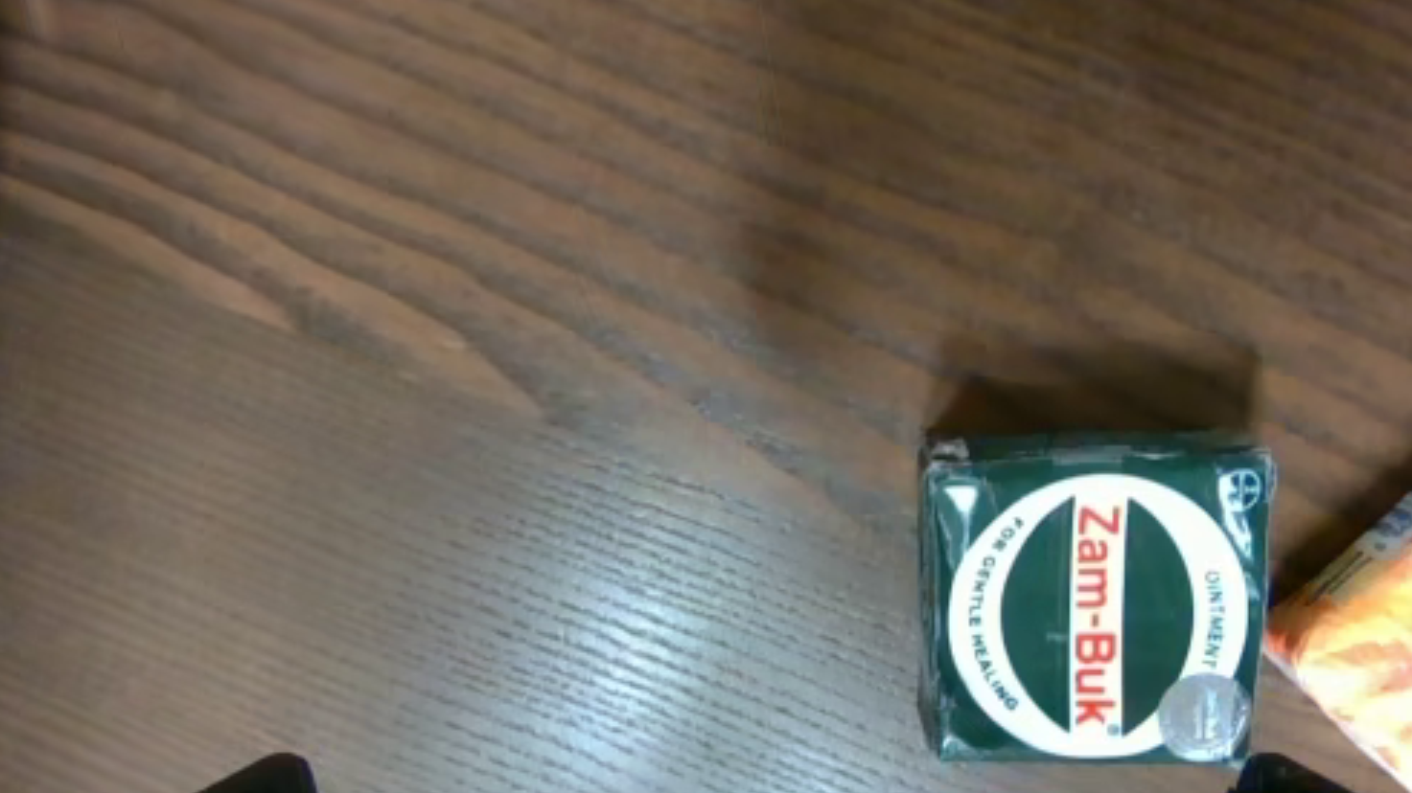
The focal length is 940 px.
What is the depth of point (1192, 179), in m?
0.182
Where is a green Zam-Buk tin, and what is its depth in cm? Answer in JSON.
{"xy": [1091, 532], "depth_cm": 17.2}
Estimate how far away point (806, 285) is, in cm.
19.4
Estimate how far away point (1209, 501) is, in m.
0.169
